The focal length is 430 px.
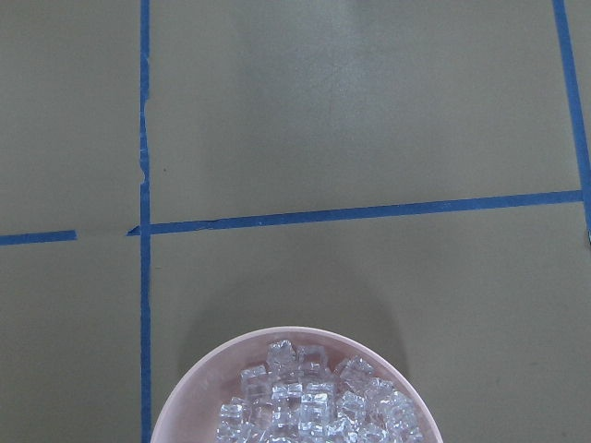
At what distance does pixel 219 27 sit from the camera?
43.6cm

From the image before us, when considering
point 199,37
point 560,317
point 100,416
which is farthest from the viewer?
point 199,37

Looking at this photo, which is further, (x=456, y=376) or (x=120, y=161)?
(x=120, y=161)

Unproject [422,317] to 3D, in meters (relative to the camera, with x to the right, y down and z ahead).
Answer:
(0.111, 0.086, 0.377)

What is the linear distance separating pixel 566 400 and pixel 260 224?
11.91 inches

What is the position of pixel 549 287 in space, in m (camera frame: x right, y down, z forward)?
(0.219, 0.058, 0.368)

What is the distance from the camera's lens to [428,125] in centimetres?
39.8

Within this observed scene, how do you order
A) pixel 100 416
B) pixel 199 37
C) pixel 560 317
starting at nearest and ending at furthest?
pixel 560 317, pixel 100 416, pixel 199 37

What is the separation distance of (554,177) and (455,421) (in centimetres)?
23.0

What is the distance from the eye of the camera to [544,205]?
377 millimetres

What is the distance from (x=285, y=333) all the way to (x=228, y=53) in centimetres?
28.6

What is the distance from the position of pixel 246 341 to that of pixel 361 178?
0.186 meters

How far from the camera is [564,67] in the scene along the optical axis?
15.32 inches

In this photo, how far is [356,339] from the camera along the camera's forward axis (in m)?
0.381

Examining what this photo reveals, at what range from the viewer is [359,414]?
32.7cm

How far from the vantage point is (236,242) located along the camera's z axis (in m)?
0.406

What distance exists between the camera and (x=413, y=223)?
388 millimetres

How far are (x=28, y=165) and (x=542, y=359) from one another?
20.63 inches

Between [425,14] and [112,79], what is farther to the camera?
[112,79]

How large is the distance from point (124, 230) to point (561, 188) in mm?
408

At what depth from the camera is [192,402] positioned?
0.319 metres

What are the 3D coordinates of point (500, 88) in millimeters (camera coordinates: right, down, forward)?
(188, -122, 394)
